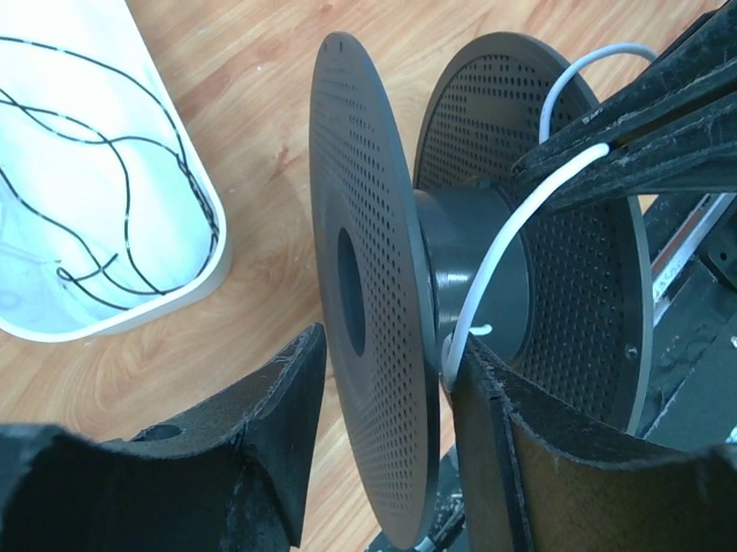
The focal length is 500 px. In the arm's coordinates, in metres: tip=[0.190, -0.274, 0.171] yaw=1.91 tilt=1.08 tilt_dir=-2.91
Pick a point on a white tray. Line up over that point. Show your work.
White tray: pixel (24, 259)
Going straight down, the gripper lands at: (386, 338)
Offset right in the image ≈ -0.159 m
Offset up in the image ≈ 0.042 m
Image right, in the arm's axes = (cos(yaw), sin(yaw)) = (cos(1.91), sin(1.91)) = (-0.333, 0.943)
Image up, in the arm's axes = (-sin(yaw), cos(yaw)) = (-0.943, -0.333)
Move = offset right × image right + offset up × image up = -0.159 × (-0.333, 0.943) + 0.042 × (-0.943, -0.333) = (0.013, -0.164) m
Goal = tip + move = (0.190, -0.274) + (0.013, -0.164) = (0.203, -0.438) m
Distance to move = √(0.013² + (-0.164)²) = 0.165 m
Lined up to begin with (within 0.02 m)? 0.165 ≥ 0.02, so no
